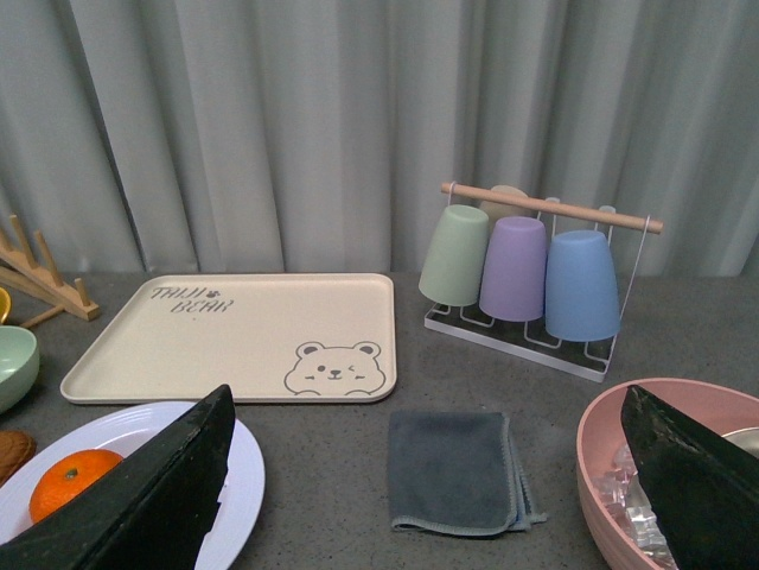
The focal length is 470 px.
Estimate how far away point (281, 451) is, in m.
0.46
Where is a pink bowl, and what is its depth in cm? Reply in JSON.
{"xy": [726, 410], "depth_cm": 39.1}
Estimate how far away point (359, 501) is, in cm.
41.2
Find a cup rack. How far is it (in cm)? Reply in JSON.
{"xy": [525, 341], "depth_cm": 59.8}
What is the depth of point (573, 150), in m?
0.70
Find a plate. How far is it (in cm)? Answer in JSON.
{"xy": [120, 432], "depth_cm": 44.3}
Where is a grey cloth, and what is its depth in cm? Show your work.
Position in the image: (457, 481)
Edges: (388, 473), (524, 475)
Size in the image = √((524 - 388)² + (475 - 473)²) = 136 px
True size ≈ 12.4 cm
Distance from the camera = focal length · true size / size in the image = 470 · 12.4 / 136 = 42.9 cm
